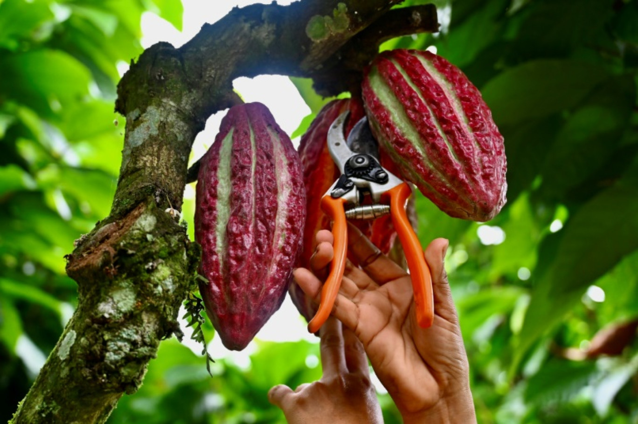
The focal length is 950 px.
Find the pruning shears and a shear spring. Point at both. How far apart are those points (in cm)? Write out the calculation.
Pruning shears: at (354, 207), depth ≈ 85.0 cm
Shear spring: at (367, 211), depth ≈ 83.8 cm
Gap across the image ≈ 1.2 cm
Depth gap = 85.0 - 83.8 = 1.2 cm
Straight-line distance = √(gap across the image² + depth gap²) = √(1.2² + 1.2²) = 1.7 cm
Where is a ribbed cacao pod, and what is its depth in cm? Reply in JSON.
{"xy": [248, 222], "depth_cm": 79.4}
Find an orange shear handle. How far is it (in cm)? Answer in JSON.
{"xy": [412, 255], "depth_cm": 82.1}
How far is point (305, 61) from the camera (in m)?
0.907
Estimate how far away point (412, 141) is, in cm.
82.7
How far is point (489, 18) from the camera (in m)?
1.208
